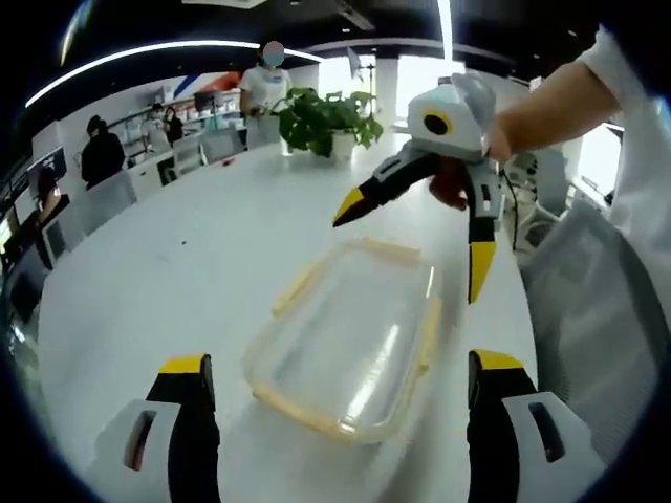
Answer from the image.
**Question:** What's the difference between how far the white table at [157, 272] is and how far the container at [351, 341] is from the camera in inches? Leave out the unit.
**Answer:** 2.8

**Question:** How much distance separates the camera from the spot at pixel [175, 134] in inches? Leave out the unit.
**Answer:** 95.9

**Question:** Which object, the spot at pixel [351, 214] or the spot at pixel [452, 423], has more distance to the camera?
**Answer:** spot at pixel [351, 214]

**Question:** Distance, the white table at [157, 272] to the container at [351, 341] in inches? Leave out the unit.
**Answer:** 13.2

